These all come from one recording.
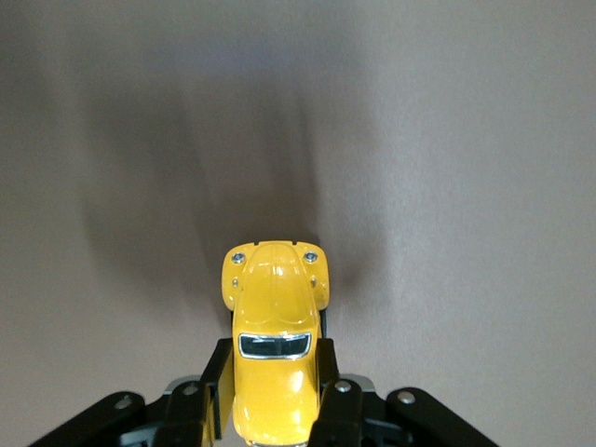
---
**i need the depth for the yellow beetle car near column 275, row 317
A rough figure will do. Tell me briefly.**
Around 14 cm.

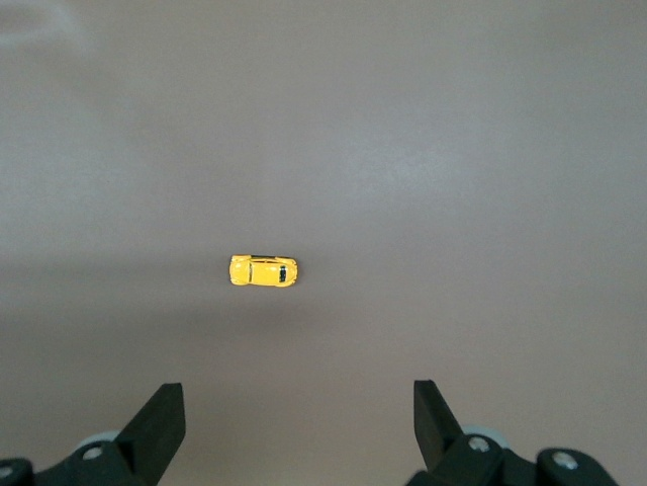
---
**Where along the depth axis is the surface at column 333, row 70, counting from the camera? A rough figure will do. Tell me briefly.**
Close to 60 cm.

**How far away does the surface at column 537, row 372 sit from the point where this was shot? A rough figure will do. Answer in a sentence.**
It's about 63 cm away.

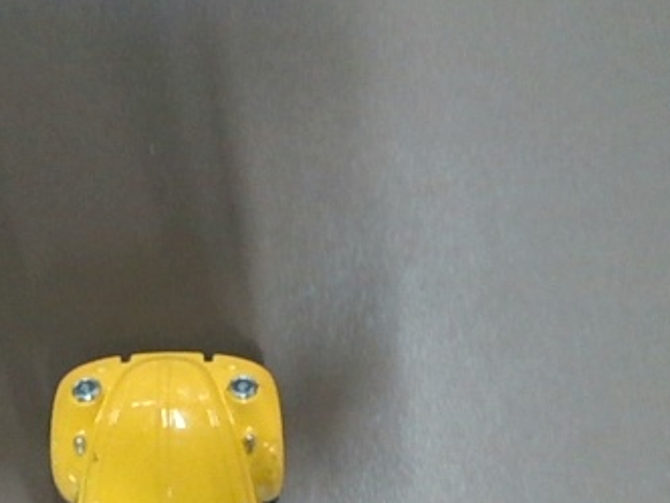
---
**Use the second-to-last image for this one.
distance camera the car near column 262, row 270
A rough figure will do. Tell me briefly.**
Depth: 60 cm.

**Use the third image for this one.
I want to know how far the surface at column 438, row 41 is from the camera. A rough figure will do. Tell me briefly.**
About 16 cm.

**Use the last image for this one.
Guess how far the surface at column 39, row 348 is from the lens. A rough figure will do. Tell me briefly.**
Somewhere near 16 cm.

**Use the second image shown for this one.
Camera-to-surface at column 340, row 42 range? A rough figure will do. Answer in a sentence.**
That's 59 cm.

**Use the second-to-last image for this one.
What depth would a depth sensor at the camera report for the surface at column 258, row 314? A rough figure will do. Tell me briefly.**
About 64 cm from the camera.

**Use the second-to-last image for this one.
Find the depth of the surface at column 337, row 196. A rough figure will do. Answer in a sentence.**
The surface at column 337, row 196 sits about 62 cm away.

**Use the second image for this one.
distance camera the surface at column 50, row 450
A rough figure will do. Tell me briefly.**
Roughly 67 cm from the viewpoint.

